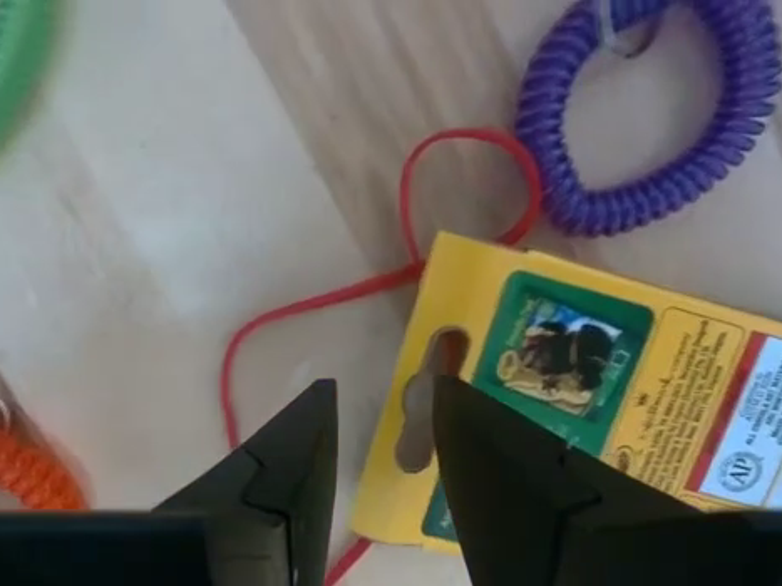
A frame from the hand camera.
Align with the purple coil at (648,118): left or right?
Answer:
right
Up or down, going by the wrist camera, to point the end effector at the purple coil at (648,118)?
Answer:
up
Along the direction of approach, how far does the purple coil at (648,118) lie ahead of the tips, in mm?
Answer:
roughly 30 mm
